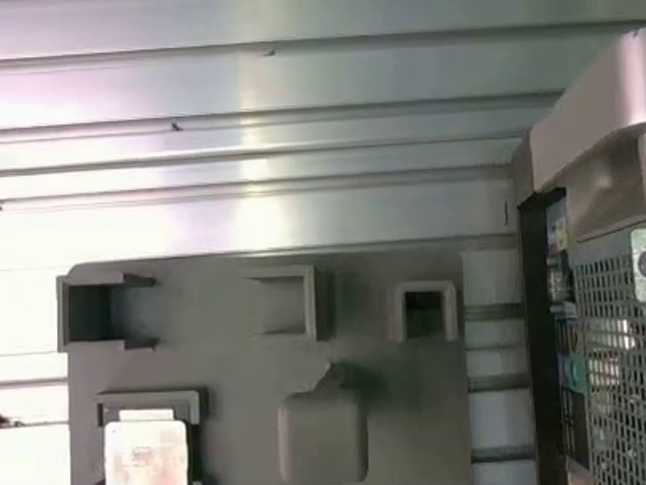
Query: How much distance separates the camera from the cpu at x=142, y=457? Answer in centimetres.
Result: 33.3
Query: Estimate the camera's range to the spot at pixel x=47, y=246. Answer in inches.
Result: 14.6
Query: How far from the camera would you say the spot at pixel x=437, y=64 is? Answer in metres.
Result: 0.364
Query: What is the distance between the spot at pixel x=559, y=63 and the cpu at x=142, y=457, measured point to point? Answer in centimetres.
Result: 31.5
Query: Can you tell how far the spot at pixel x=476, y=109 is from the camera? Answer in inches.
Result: 14.1
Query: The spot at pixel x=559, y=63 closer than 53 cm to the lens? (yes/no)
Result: Yes
